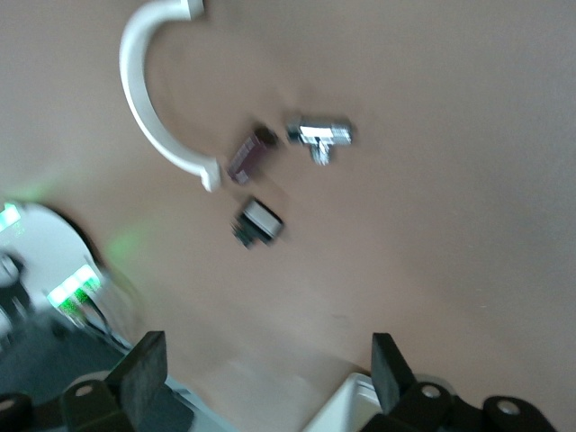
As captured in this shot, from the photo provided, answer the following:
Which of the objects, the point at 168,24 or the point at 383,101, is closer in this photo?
the point at 383,101

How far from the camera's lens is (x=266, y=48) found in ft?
1.00

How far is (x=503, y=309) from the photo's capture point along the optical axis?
0.38m

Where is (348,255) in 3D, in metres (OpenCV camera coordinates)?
(0.067, 0.041, 0.406)

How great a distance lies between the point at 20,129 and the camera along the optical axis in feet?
1.56

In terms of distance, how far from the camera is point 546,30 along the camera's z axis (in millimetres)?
236

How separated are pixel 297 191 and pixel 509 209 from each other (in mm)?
203

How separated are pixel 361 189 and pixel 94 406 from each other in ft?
0.97

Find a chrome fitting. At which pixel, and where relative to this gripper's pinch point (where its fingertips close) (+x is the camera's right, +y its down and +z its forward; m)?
(319, 134), offset (0.036, -0.139, 0.149)

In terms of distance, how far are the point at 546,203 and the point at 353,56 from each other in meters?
0.21

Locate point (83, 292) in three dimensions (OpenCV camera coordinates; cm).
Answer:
(-37.3, 13.1, 62.2)

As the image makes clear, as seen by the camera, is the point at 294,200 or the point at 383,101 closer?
the point at 383,101

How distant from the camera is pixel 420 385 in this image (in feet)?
0.35

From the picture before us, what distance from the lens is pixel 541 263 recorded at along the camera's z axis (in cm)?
33.1

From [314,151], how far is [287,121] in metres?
0.04

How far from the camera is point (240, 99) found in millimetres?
342

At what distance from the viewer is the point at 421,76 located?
277 mm

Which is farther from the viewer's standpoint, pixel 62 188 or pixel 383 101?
pixel 62 188
